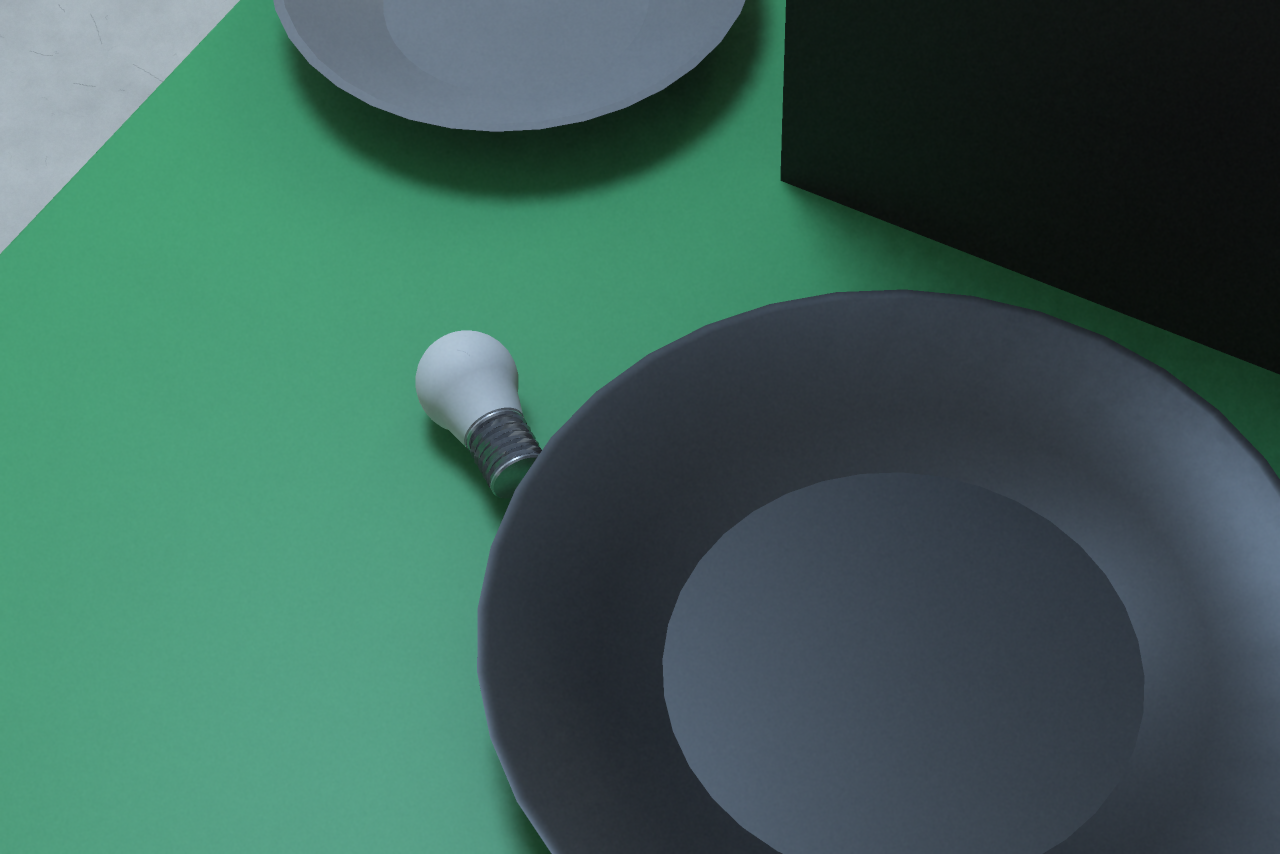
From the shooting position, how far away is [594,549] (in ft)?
2.082

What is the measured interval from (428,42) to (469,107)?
0.126 feet

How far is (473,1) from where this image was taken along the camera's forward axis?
2.512 feet

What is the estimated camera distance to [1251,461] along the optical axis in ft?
2.076

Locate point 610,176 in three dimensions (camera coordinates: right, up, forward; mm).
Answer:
(-8, 72, 728)

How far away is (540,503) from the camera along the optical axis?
0.633 m

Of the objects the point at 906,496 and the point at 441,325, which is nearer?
the point at 906,496

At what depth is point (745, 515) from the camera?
0.651 metres

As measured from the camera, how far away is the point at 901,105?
676mm

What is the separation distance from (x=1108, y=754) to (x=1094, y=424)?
0.091m

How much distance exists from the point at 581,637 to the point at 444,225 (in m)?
0.151

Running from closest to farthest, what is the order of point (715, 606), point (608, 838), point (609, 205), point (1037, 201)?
point (608, 838)
point (715, 606)
point (1037, 201)
point (609, 205)

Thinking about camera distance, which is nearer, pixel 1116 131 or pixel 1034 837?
pixel 1034 837

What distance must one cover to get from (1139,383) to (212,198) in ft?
0.878

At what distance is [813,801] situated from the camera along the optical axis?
60.2 centimetres

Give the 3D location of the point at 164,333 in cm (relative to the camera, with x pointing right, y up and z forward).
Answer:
(-13.1, 2.6, 69.7)

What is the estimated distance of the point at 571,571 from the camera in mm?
629

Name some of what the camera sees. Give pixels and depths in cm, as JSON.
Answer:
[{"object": "bulb", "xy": [479, 405], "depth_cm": 65.2}]
